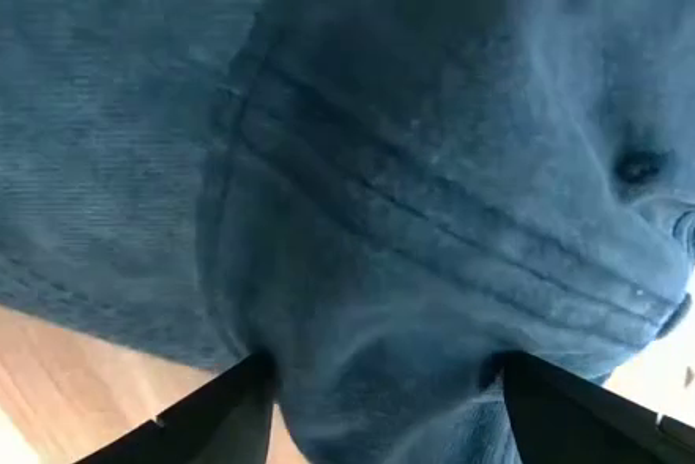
Work out where to send the fingers, relative to themselves, to reach the cloth at [464, 175].
Answer:
I'd say 0.8 centimeters right, 4.3 centimeters up and 1.2 centimeters back.
